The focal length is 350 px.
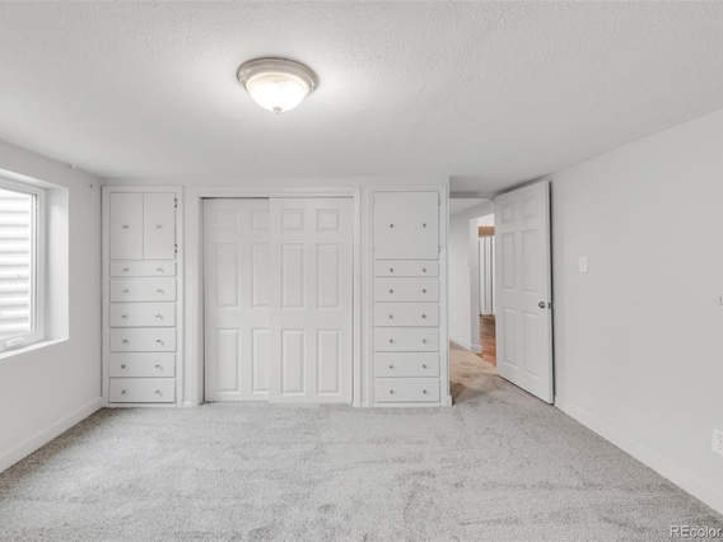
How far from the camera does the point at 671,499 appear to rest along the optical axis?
6.71 ft

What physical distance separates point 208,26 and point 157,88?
0.57m

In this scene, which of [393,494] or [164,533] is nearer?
[164,533]

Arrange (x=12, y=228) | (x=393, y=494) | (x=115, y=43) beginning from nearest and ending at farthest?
(x=115, y=43)
(x=393, y=494)
(x=12, y=228)

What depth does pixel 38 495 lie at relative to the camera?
1.93m

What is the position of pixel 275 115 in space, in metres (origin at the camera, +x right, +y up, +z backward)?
(-0.47, 0.85, -1.91)

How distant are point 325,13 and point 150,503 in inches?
97.9

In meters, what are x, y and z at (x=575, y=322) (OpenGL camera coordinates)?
(1.80, -0.43, -3.06)

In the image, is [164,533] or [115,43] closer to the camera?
[115,43]

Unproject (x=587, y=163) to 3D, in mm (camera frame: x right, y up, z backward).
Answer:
(1789, 857, -2899)

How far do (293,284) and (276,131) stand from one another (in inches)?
61.2

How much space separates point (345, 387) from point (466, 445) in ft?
3.99

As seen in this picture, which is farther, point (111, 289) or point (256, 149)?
point (111, 289)

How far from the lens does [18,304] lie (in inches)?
98.7

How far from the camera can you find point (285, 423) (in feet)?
9.56

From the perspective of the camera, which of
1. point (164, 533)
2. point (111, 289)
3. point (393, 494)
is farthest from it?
point (111, 289)

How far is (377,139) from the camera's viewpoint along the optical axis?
2.32m

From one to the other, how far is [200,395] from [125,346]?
32.6 inches

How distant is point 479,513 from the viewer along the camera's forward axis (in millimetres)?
1899

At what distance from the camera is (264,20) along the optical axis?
3.81 ft

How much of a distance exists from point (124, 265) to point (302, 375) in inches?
77.4

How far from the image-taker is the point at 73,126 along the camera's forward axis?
198cm

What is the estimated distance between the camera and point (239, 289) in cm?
339
